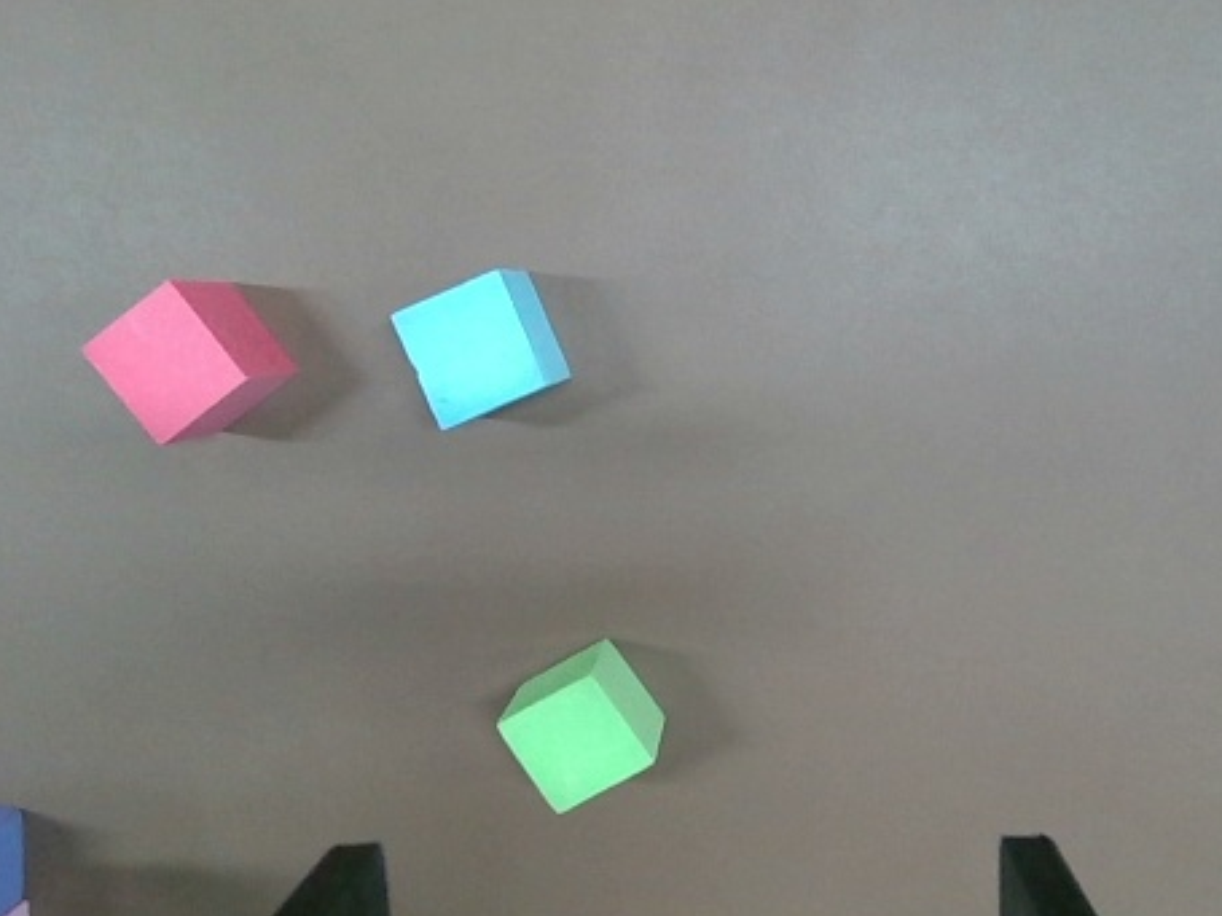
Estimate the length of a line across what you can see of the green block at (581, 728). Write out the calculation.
Physical size ≈ 7.6 cm
Endpoints: (521, 765), (645, 691)
Size in pixels = √((645 - 521)² + (765 - 691)²) = 144 px
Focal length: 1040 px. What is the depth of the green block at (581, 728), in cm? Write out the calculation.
Depth = focal length · physical size / size in pixels = 1040 · 7.6 / 144 = 54.9 cm
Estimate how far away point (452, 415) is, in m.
0.51
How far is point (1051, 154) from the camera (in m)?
0.54
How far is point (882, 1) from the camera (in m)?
0.53
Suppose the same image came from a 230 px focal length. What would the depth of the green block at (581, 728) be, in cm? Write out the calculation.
Depth = focal length · physical size / size in pixels = 230 · 7.6 / 144 = 12.1 cm
